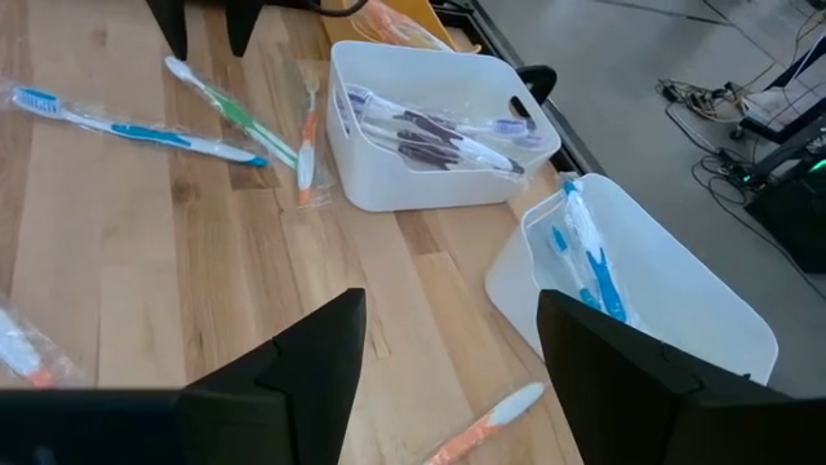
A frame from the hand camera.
### From the camera's view, a person staring at the blue-and-white toothbrush located at x=32, y=98 hears 'look at the orange-and-white toothbrush located at x=518, y=402'. Which way do they turn, right or left?
Right.

### If the photo were a map with north at the top, would the orange-and-white toothbrush located at x=518, y=402 be south of the blue-and-white toothbrush located at x=32, y=98?
Yes.

### Hauling the orange-and-white toothbrush located at x=518, y=402 over to the blue-and-white toothbrush located at x=32, y=98, which side of the orange-and-white toothbrush located at x=518, y=402 is the trailing side, right or left?
Right.

### If the white bin located at x=692, y=311 were pushed directly away from the centre of the photo, which way would it move in the image, left or right?
Right.

### Ranked by vertical place in the image, with rank 1 nearest the top edge, which of the blue-and-white toothbrush located at x=32, y=98 or the orange-and-white toothbrush located at x=518, y=402 has the lower-numbered rank?
The blue-and-white toothbrush.

